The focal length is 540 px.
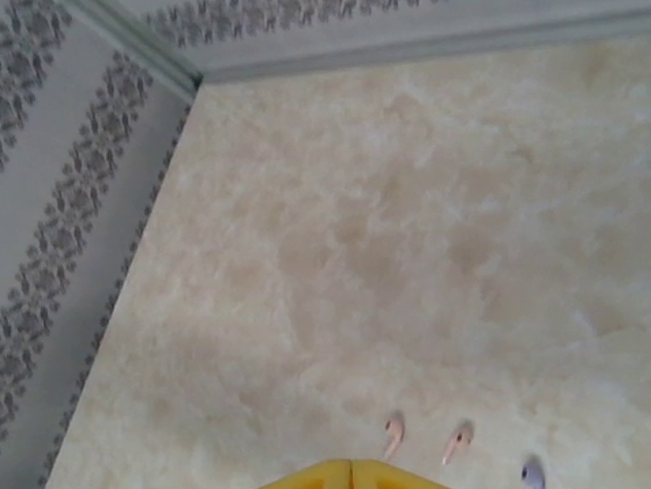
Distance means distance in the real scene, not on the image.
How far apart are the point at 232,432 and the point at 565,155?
41.2 cm

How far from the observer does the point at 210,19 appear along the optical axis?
0.718 meters

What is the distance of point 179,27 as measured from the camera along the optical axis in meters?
0.764

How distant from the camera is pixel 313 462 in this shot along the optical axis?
47.5 centimetres

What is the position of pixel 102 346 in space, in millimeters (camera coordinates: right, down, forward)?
(-298, 138, 721)

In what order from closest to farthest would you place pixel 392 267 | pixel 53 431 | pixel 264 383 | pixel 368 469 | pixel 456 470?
pixel 368 469 < pixel 456 470 < pixel 392 267 < pixel 264 383 < pixel 53 431

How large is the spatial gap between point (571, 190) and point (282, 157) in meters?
0.340

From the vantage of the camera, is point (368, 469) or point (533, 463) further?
point (533, 463)

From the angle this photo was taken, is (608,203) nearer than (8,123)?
Yes

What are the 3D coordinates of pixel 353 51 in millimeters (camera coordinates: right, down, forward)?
(34, -231, 659)

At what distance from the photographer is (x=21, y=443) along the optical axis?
723 millimetres

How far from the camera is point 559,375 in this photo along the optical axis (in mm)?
386

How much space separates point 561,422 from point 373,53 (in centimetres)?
45.5

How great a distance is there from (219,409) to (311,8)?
0.460m

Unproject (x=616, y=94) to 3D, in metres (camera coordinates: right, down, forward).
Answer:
(0.244, -0.125, 0.445)

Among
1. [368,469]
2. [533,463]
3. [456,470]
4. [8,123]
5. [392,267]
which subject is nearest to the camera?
[368,469]

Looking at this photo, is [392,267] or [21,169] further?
[21,169]

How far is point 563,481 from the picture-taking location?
0.357m

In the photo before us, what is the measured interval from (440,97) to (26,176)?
1.736 feet

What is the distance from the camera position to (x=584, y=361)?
380mm

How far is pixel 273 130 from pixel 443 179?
260 millimetres

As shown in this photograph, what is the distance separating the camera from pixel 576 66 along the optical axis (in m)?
0.476

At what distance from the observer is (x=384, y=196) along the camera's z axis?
21.43 inches
